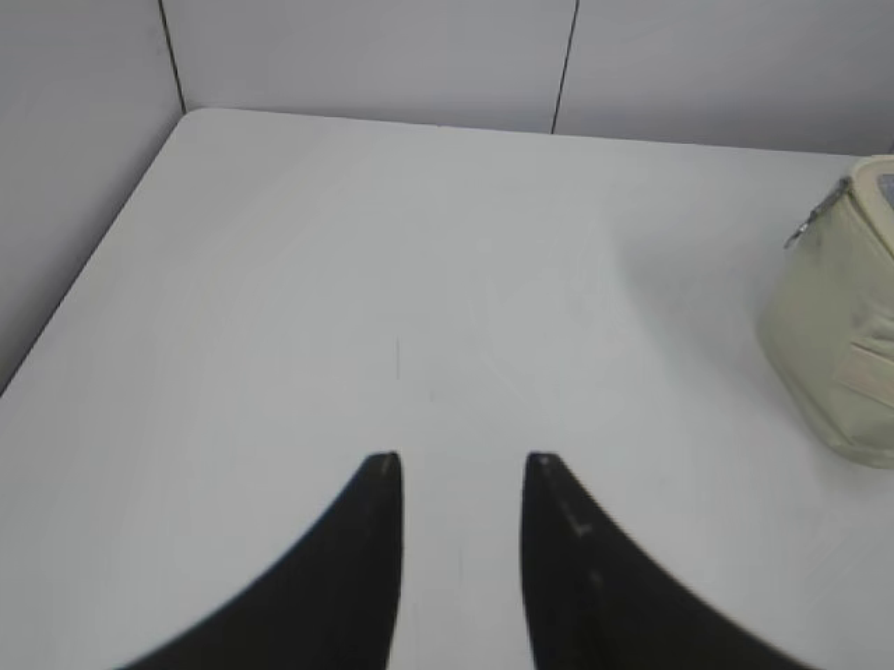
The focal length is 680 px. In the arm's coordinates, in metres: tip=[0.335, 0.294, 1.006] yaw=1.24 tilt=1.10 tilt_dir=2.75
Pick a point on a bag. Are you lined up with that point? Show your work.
Bag: pixel (838, 351)
Where the gripper would land if it went straight down: below the picture
Offset right in the picture ≈ 0.245 m
Offset up in the picture ≈ 0.204 m
Picture right, in the arm's axes = (cos(yaw), sin(yaw)) = (cos(1.24), sin(1.24)) = (0.325, 0.946)
Picture up, in the arm's axes = (-sin(yaw), cos(yaw)) = (-0.946, 0.325)
Move = offset right × picture right + offset up × picture up = 0.245 × (0.325, 0.946) + 0.204 × (-0.946, 0.325) = (-0.113, 0.298) m
New position = tip + move = (0.335, 0.294) + (-0.113, 0.298) = (0.222, 0.592) m
Distance to move = √((-0.113)² + 0.298²) = 0.319 m
Lined up (within 0.02 m)? 0.319 ≥ 0.02, so no
